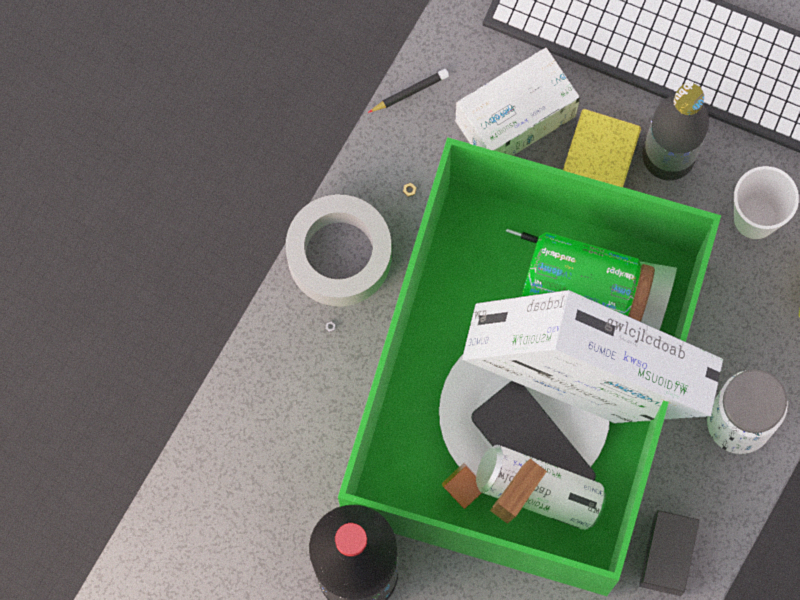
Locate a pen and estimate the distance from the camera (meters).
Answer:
(411,90), 2.957 meters

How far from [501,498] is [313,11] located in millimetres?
1187

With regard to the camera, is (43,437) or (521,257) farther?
(43,437)

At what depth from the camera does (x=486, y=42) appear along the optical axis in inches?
117.25

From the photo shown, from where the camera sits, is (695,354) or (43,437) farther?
(43,437)

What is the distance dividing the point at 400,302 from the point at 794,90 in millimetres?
542

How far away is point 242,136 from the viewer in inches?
144.71

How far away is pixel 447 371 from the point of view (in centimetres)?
289.7

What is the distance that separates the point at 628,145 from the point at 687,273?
6.17 inches

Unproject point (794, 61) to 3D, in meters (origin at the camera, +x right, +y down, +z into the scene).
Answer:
(0.444, -0.268, 2.954)

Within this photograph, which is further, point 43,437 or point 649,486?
point 43,437

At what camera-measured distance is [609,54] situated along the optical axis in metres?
2.96

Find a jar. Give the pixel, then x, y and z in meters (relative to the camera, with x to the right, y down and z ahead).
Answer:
[747, 411], at (0.363, 0.117, 2.745)

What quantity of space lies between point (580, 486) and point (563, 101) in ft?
1.40

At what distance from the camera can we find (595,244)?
2926mm

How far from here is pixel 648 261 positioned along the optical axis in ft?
9.58

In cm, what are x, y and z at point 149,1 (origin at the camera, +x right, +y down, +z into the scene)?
(-35.5, -42.3, 371.8)

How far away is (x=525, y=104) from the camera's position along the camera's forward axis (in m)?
2.88

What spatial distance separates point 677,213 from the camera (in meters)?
2.78
